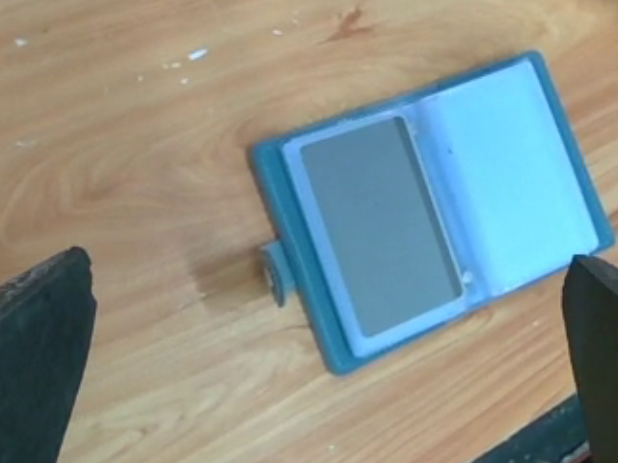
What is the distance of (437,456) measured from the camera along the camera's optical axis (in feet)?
1.209

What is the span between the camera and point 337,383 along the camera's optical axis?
13.93 inches

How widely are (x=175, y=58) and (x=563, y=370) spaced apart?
0.766ft

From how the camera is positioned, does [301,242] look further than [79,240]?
Yes

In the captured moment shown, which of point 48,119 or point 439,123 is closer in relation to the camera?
point 48,119

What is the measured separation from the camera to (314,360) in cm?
35.1

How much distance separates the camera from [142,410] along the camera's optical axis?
0.321 meters

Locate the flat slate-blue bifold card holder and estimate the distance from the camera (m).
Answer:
(429,207), 0.367 m

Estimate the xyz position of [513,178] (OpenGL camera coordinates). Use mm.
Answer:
(95, 25, -380)

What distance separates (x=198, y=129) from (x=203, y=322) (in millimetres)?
79

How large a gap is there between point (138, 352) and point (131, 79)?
108mm

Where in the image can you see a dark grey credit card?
(383, 226)

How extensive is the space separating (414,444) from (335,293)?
78mm

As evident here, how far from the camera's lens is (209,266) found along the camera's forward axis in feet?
1.107

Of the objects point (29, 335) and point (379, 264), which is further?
point (379, 264)

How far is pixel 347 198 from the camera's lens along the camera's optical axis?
35.2 centimetres

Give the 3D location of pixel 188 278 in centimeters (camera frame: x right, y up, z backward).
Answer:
(-4.8, -1.8, -33.4)

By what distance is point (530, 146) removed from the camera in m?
0.383

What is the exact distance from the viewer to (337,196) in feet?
1.152
